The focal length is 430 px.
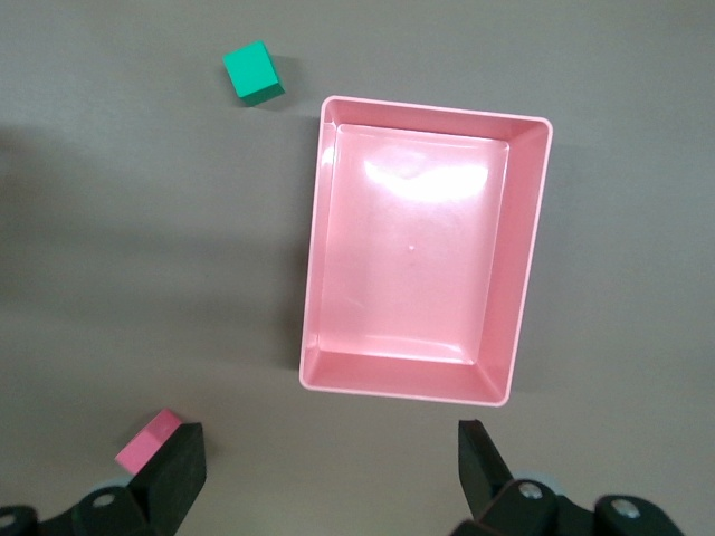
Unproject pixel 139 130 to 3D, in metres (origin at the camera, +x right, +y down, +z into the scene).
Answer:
(-0.274, -0.173, 0.532)

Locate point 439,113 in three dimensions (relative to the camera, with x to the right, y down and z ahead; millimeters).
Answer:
(82, -163, 448)

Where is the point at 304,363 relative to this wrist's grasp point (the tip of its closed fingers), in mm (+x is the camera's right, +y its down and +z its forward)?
(-53, 47, 330)

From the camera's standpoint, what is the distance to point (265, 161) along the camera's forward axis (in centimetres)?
53.8

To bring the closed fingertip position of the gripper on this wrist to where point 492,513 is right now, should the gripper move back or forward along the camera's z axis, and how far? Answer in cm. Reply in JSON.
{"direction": "back", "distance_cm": 6.7}

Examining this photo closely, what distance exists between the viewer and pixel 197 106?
0.527 m

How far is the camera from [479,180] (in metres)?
0.539

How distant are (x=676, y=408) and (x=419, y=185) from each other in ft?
1.549

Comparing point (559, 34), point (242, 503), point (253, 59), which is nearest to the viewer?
point (253, 59)

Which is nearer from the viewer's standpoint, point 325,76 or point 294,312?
point 325,76

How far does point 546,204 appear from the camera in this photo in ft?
1.784

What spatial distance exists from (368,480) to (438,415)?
141mm

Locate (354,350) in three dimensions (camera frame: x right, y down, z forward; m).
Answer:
(-0.007, 0.108, 0.584)

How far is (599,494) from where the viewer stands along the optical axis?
61.9cm

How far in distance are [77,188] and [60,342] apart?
212mm

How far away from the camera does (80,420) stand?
0.606 m

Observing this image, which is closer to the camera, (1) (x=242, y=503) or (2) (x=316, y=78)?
(2) (x=316, y=78)

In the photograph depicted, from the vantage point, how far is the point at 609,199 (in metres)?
0.542

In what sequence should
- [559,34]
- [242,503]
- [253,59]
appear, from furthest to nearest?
[242,503] → [559,34] → [253,59]

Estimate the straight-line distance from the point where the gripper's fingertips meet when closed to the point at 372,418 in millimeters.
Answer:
462

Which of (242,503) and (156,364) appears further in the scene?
(242,503)

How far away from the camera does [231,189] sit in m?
0.545

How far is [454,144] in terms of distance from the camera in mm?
531

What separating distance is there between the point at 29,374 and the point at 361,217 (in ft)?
1.669

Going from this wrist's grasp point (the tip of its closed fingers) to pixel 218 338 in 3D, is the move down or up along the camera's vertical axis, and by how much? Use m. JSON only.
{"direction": "down", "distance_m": 0.034}

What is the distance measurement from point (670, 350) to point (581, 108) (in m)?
0.344

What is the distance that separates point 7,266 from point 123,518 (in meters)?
0.629
